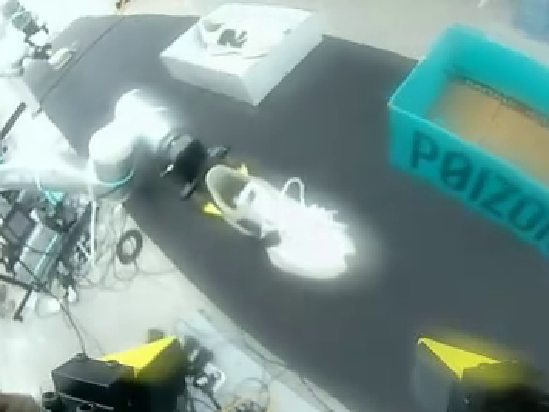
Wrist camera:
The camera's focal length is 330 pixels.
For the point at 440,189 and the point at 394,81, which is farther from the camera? The point at 394,81 is further.
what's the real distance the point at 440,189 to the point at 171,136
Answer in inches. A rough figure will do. I get 21 inches.
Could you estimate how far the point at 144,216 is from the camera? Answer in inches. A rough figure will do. That's 29 inches.
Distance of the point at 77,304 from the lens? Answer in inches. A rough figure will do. About 66 inches from the camera.
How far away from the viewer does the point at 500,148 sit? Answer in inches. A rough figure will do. I'd say 20 inches.
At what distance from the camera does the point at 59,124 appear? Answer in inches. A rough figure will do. It's roughly 45 inches from the lens.
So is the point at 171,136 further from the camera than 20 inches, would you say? Yes
